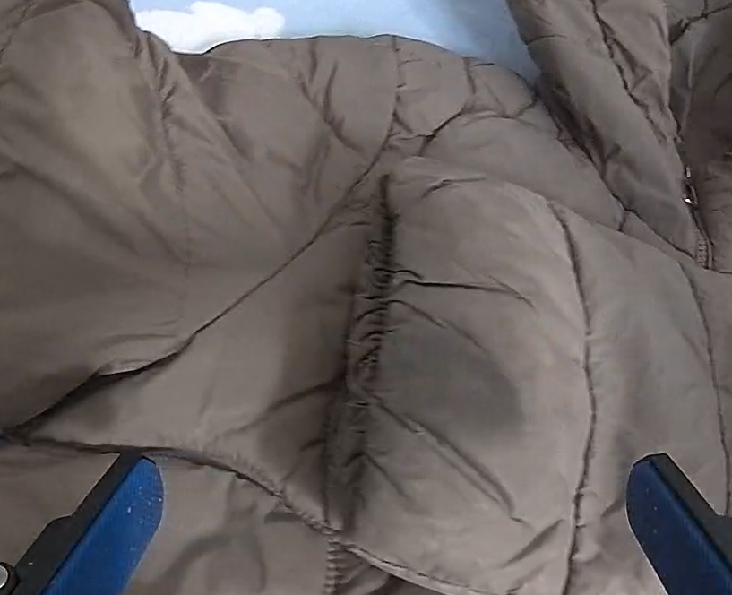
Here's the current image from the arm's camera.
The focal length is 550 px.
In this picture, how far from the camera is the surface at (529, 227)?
About 16.2 cm.

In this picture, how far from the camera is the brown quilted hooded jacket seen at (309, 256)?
About 17.0 cm.

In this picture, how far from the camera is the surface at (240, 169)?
About 18.0 cm.

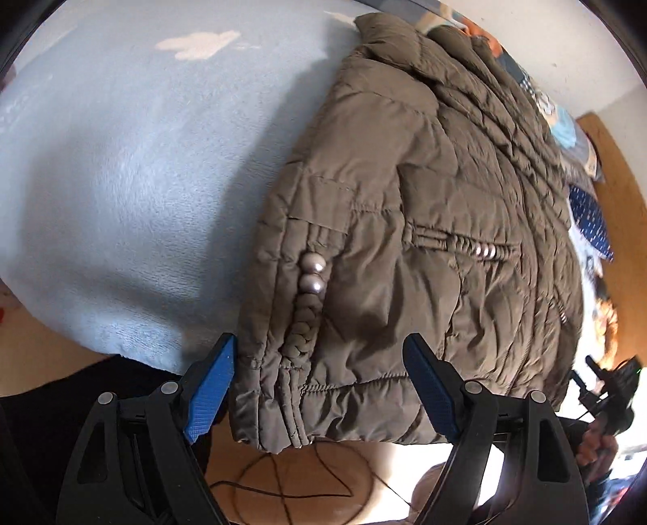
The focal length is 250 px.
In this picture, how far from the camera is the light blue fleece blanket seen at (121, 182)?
About 11.0 cm.

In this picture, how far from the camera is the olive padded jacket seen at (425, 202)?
About 13.4 cm.

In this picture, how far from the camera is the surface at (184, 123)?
About 13.3 cm.

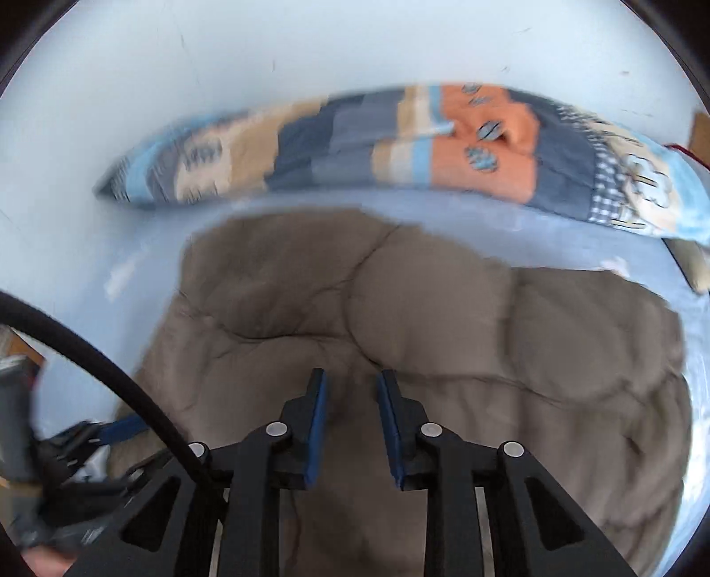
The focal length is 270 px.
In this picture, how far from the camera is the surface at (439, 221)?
About 38.4 cm.

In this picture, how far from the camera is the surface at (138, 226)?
About 62.4 cm.

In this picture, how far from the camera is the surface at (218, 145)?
About 49.7 cm.

